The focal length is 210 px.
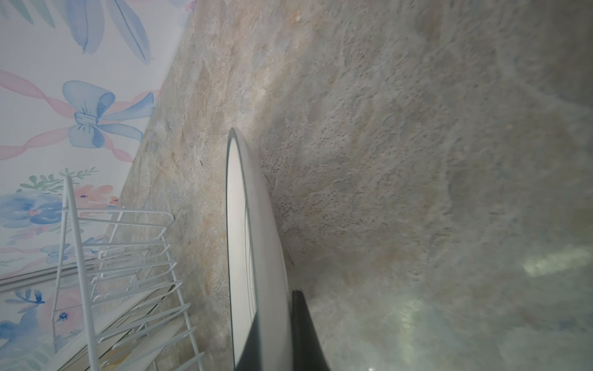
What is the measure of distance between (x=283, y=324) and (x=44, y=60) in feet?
1.386

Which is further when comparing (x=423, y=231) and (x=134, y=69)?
(x=134, y=69)

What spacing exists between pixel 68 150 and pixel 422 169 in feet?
1.821

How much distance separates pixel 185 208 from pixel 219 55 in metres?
0.187

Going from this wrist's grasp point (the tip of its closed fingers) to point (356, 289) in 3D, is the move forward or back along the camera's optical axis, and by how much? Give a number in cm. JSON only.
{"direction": "forward", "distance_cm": 4.2}

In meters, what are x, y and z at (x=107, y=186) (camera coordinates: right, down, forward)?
(-0.422, 0.002, 0.509)

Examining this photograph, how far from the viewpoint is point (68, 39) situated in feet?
0.876

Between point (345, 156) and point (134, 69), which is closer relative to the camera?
point (345, 156)

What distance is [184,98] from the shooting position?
0.284 m

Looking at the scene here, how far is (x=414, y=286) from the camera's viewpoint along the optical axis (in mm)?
116

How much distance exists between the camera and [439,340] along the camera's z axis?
110mm

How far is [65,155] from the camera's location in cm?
39.8

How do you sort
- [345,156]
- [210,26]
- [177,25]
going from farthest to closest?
1. [177,25]
2. [210,26]
3. [345,156]

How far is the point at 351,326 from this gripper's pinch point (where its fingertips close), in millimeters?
75

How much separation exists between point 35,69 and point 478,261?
19.44 inches

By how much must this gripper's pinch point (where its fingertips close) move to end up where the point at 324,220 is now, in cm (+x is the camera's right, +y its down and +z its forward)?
(3.3, -2.7, 5.7)

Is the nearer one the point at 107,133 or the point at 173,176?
the point at 173,176

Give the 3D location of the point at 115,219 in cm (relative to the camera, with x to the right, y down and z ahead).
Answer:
(-42.5, 8.1, 53.6)

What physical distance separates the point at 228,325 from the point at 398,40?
0.921ft

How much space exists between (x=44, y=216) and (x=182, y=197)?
484 mm

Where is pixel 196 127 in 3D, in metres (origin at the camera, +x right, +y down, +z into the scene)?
(-0.107, -0.069, 0.265)

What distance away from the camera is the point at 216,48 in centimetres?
23.3

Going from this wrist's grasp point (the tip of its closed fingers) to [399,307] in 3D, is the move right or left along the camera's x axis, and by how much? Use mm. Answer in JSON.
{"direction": "right", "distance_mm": 71}

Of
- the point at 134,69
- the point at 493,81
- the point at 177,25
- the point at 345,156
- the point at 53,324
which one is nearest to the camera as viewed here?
the point at 493,81

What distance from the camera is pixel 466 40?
101 millimetres

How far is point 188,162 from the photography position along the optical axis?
0.925ft

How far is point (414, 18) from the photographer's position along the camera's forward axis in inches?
4.49
